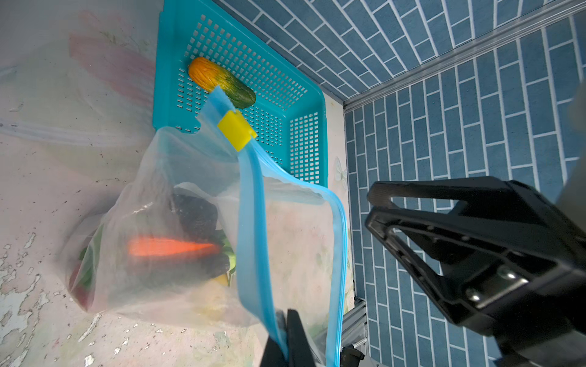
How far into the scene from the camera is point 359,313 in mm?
758

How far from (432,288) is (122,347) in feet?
1.260

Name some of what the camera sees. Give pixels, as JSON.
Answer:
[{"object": "carrot", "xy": [171, 248]}, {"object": "yellow slider", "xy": [236, 130]}]

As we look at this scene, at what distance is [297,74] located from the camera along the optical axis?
429 mm

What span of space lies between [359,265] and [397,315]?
0.190 m

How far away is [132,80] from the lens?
0.319 m

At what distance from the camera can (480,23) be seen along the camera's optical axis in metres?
0.516

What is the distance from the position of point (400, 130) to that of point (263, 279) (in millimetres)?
795

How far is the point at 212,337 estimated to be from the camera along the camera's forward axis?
1.235 ft

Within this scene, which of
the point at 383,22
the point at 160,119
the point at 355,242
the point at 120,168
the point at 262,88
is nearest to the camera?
the point at 160,119

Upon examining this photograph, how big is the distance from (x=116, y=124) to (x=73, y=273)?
0.195m

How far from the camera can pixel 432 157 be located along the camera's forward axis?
0.648 metres

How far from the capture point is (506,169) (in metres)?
0.535

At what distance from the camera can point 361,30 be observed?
1.682ft

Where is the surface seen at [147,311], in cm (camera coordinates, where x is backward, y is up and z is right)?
(-27.1, -13.6, -18.1)

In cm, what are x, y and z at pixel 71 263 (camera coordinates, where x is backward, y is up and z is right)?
(-25.8, -7.3, -26.9)

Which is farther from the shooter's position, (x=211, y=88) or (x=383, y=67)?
(x=383, y=67)

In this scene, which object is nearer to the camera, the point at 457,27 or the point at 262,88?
the point at 262,88
